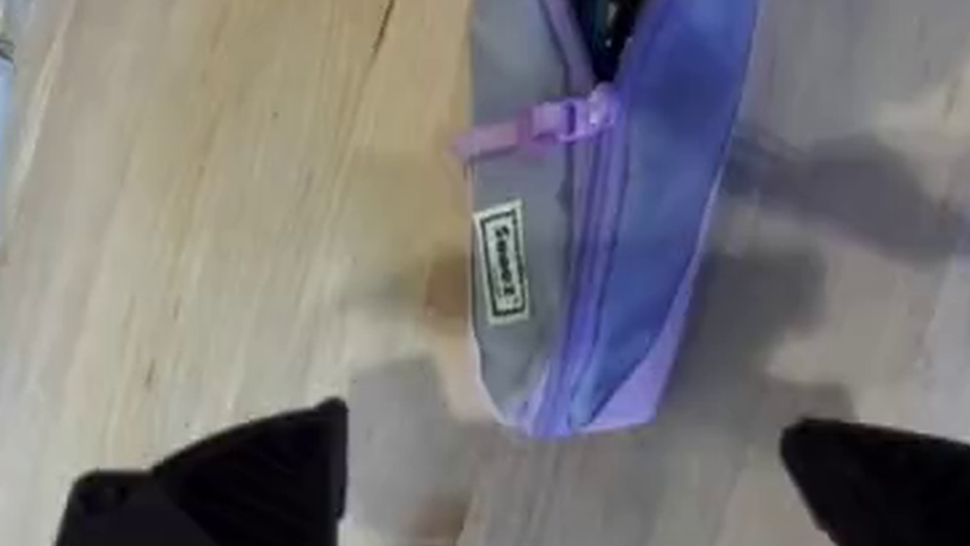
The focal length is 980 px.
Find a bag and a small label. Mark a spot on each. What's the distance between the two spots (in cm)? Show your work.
Bag: at (598, 156), depth ≈ 28.9 cm
Small label: at (497, 220), depth ≈ 33.3 cm
Difference in the image plane ≈ 2.6 cm
Depth difference = 33.3 - 28.9 = 4.4 cm
Distance = √(difference in the image plane² + depth difference²) = √(2.6² + 4.4²) = 5.1 cm
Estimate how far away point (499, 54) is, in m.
0.329
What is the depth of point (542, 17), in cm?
30.7
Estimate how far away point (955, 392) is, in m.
0.351
